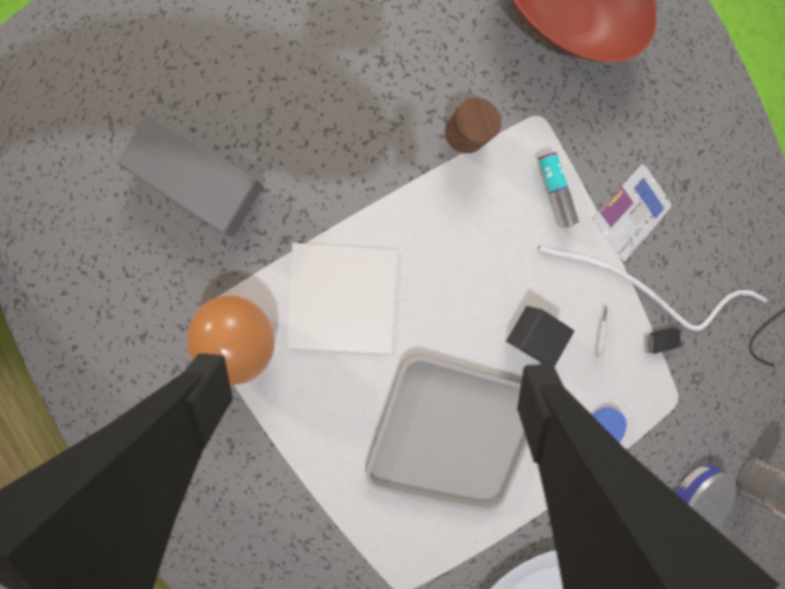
If we only count the gripper's forward direction, how far is pixel (238, 124) from the fingertips?

Pixel (238, 124): 27.0 centimetres.

Could you work out how far sideways the hand needs to shift to line up with the block at (190, 175)?

My estimate is 15.6 centimetres left.

In which lateral direction, left or right, does pixel (238, 124) sit relative to the gripper?

Hmm, left.

Move the end effector until it points at the tray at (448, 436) — how far in each direction, sideways and vertical?

Go 4.0 centimetres right and 19.5 centimetres down.

Tell me the end-effector-frame translation to the cap.

To get to the cap: 19.8 centimetres right, 20.3 centimetres down and 22.3 centimetres forward.

find the forward offset of the block at (190, 175) from the fingertips along the gripper's pointing direction

Approximately 21.7 centimetres.

I'm trying to aim at the cylinder at (472, 126) — tell me the sideways and up/down shift.

5.5 centimetres right and 5.5 centimetres up to line up with the cylinder at (472, 126).

Which way should I jog the tool to line it up with the plug at (602, 334), left or right?

Right, no doubt.

